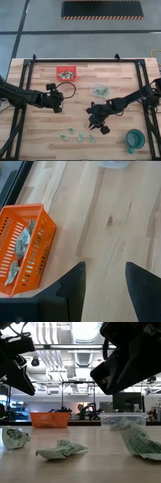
<question>What is the separation between the fingertips and the basket seen at [15, 257]?
Options: 0.253 m | 0.651 m | 0.406 m | 1.044 m</question>
<answer>0.253 m</answer>
